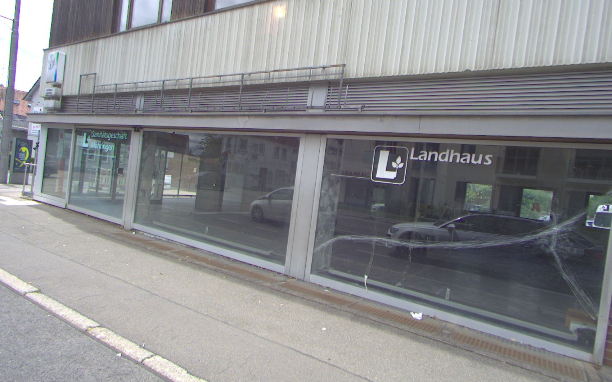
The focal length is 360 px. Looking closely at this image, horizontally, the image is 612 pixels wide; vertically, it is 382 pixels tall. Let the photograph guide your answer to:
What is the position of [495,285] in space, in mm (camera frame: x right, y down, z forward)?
(3569, 1706, 6623)

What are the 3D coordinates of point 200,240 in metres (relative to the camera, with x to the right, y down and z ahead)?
(-2.13, 0.96, 7.17)

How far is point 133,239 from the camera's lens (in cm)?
745

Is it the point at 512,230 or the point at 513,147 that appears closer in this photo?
the point at 513,147

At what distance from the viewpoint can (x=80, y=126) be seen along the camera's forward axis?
387 inches

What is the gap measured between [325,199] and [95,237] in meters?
4.90

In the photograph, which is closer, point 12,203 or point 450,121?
point 450,121

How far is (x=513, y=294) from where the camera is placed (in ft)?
19.7

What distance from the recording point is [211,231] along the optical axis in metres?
8.72

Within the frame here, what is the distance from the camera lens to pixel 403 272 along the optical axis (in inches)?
264

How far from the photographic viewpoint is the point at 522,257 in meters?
11.3

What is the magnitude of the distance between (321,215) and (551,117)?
10.6 ft

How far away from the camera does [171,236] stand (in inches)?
295

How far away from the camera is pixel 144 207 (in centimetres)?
848

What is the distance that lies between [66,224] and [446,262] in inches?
354

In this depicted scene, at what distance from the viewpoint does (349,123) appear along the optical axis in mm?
4953

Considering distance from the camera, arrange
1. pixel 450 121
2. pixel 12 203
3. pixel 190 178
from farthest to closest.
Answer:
pixel 190 178
pixel 12 203
pixel 450 121

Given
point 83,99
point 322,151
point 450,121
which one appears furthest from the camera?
point 83,99

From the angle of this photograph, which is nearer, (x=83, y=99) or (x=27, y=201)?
(x=83, y=99)

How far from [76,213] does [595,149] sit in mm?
11045

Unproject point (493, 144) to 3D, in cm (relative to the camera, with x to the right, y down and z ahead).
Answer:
(228, -54, 432)

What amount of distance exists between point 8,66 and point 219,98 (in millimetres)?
19674

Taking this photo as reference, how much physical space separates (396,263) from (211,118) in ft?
15.3
